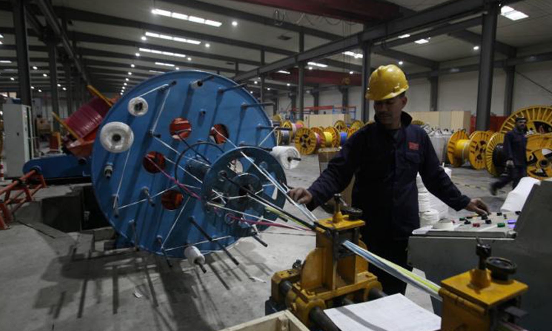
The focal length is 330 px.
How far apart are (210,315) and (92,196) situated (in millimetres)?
3030

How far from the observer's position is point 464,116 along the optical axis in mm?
11916

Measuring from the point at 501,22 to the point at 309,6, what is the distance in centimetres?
629

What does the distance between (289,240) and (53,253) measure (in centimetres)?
205

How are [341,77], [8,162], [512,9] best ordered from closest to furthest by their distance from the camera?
[8,162] < [512,9] < [341,77]

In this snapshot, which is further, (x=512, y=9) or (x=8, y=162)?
(x=512, y=9)

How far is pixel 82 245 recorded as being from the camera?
116 inches

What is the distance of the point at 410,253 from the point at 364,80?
8.90 metres

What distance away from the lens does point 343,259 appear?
1.07 metres

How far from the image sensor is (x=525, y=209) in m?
1.01

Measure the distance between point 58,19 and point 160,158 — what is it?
10.0m

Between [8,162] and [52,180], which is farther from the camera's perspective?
[8,162]

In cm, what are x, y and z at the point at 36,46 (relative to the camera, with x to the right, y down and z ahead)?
(-956, -475, 1325)

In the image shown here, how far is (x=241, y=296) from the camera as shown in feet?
7.31

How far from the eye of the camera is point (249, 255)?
2.90m

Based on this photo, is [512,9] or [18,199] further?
[512,9]

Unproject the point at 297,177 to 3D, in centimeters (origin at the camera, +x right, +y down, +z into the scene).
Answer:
(46, 25, 709)

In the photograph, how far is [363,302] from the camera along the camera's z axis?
103 centimetres

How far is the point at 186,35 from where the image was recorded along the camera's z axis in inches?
458

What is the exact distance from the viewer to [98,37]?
41.3 ft

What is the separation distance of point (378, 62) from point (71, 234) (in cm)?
1558

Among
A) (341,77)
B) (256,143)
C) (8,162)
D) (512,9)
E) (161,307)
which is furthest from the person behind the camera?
(341,77)

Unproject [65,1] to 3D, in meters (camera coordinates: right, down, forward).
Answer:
(-5.87, -4.56, 9.23)
